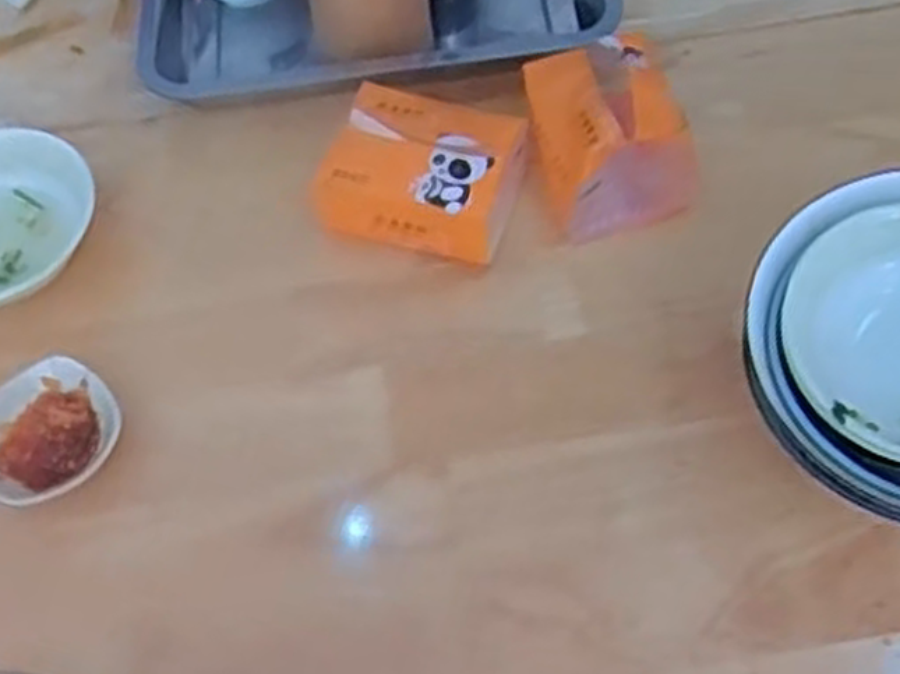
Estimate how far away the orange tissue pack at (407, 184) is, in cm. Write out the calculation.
Opposite edges: (325, 153), (516, 199)
True size ~ 13.1 cm
Size in pixels = sqrt((516 - 325)**2 + (199 - 153)**2) = 196 px
Focal length ~ 1120 px
Depth = focal length * true size / size in pixels = 1120 * 13.1 / 196 = 74.9 cm
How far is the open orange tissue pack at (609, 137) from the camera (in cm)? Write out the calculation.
Opposite edges: (592, 45), (638, 227)
True size ~ 12.6 cm
Size in pixels = sqrt((638 - 592)**2 + (227 - 45)**2) = 188 px
Depth = focal length * true size / size in pixels = 1120 * 12.6 / 188 = 75.1 cm
